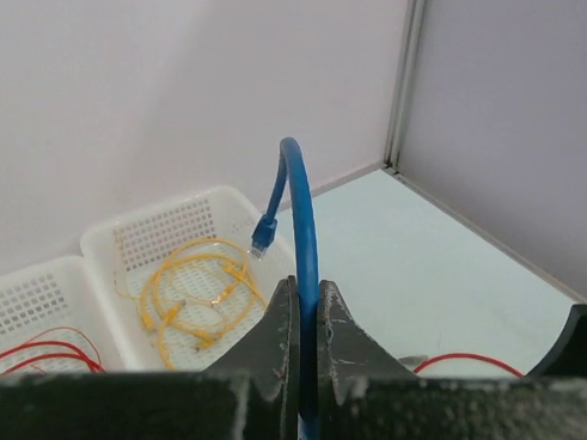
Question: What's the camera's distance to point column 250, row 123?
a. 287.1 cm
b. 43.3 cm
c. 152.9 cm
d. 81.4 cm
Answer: d.

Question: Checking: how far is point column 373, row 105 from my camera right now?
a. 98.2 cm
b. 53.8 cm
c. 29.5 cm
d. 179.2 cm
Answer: a.

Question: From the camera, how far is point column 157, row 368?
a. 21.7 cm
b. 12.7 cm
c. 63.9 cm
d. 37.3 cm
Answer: c.

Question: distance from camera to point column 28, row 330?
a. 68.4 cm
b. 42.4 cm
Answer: a.

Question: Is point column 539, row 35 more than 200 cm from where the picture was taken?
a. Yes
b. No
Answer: b.

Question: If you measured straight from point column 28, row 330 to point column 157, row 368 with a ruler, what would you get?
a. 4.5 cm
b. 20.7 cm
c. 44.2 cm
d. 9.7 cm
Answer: b.

